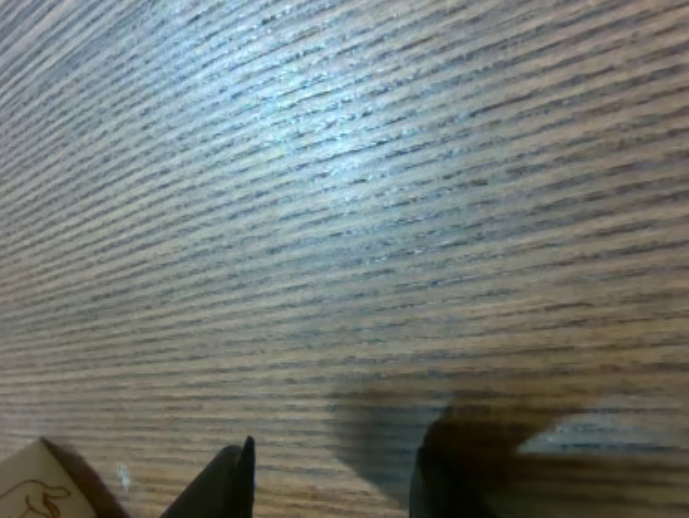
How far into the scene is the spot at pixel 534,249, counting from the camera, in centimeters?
around 7.5 centimeters

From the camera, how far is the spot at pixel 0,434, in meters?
around 0.181 meters

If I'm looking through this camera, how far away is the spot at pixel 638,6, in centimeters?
around 6.1 centimeters

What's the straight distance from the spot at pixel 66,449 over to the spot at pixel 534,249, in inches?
around 5.6 inches

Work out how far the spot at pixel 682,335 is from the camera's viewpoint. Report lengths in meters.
around 0.069 meters

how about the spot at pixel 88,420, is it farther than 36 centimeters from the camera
no

